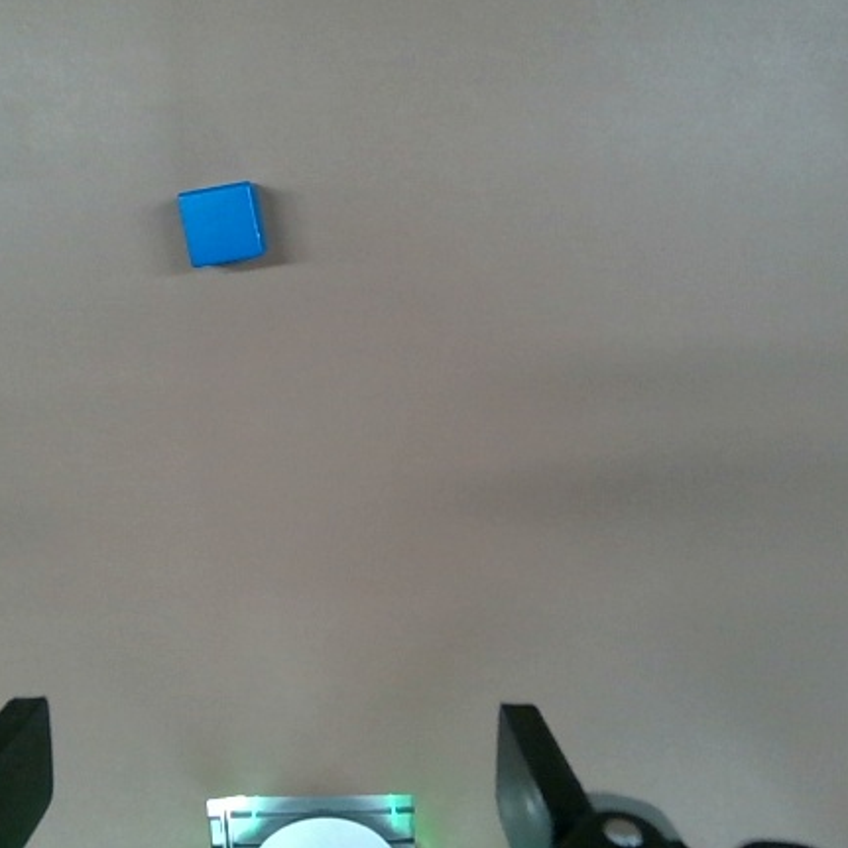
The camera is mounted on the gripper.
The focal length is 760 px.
width of the blue block at (221, 215)? Width-wise, the blue block at (221, 215) comes in at 5.3cm.
depth of the blue block at (221, 215) Looking through the camera, the blue block at (221, 215) is about 51.6cm away.
